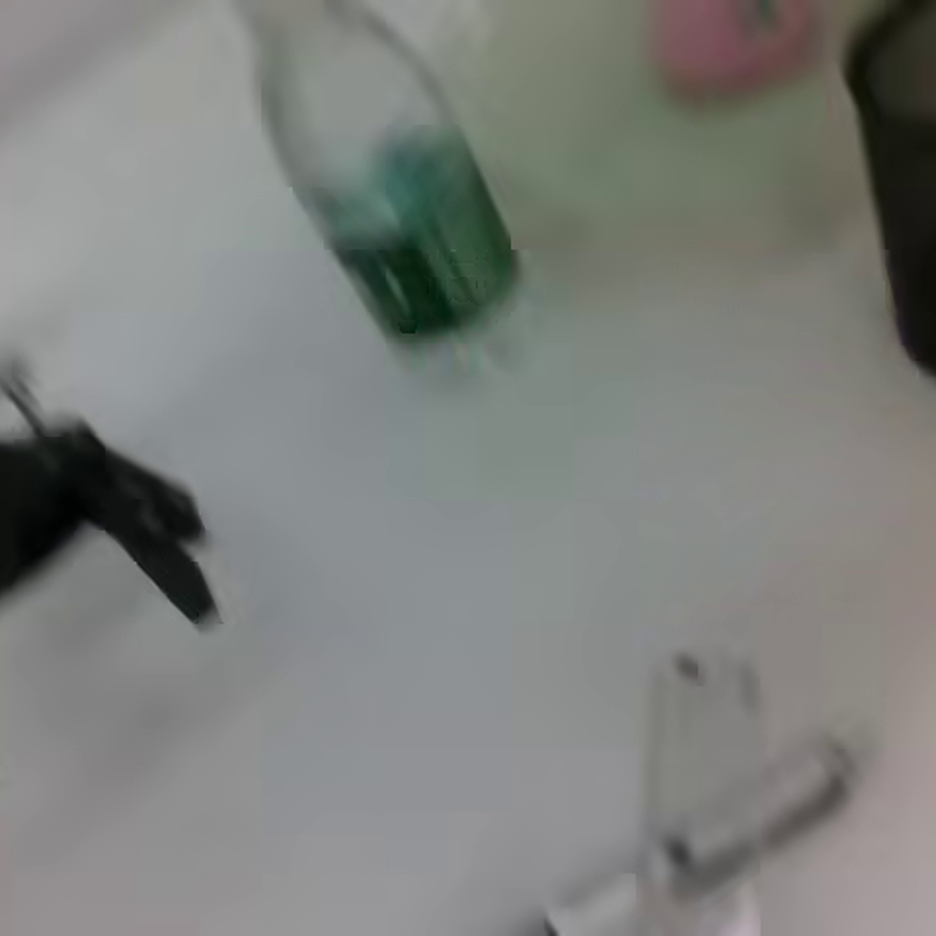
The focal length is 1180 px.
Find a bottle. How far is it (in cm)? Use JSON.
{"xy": [375, 155], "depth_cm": 38.4}
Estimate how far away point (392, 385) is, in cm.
47.4
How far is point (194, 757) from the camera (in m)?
0.390
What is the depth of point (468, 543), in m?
0.401
